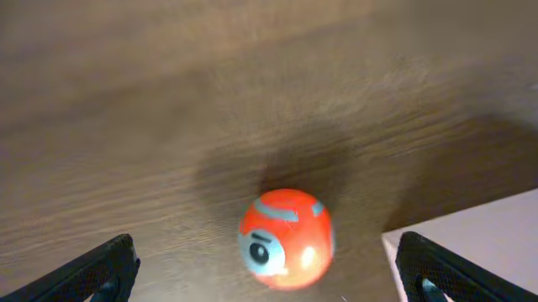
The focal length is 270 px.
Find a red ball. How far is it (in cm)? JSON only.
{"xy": [287, 231], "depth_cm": 15.7}
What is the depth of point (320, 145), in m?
0.210
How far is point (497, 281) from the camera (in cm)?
6.1
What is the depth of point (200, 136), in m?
0.211
